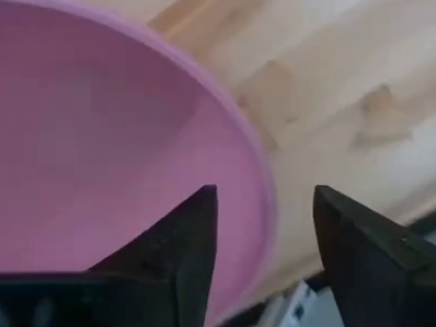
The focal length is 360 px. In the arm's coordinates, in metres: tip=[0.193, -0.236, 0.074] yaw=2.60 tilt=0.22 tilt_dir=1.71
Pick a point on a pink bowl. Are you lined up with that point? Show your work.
Pink bowl: at (45, 145)
Spot straight below the gripper: (232, 96)
Error right in the picture ≈ -0.090 m
Error up in the picture ≈ -0.013 m
Picture right, in the arm's axes = (cos(yaw), sin(yaw)) = (cos(2.60), sin(2.60)) = (-0.857, 0.516)
Picture up, in the arm's axes = (-sin(yaw), cos(yaw)) = (-0.516, -0.857)
Move = error right × picture right + error up × picture up = -0.090 × (-0.857, 0.516) + (-0.013) × (-0.516, -0.857) = (0.084, -0.035) m
New position = tip + move = (0.193, -0.236) + (0.084, -0.035) = (0.277, -0.271) m
Distance to move = √(0.084² + (-0.035)²) = 0.091 m
Lined up (within 0.02 m)? 0.091 ≥ 0.02, so no
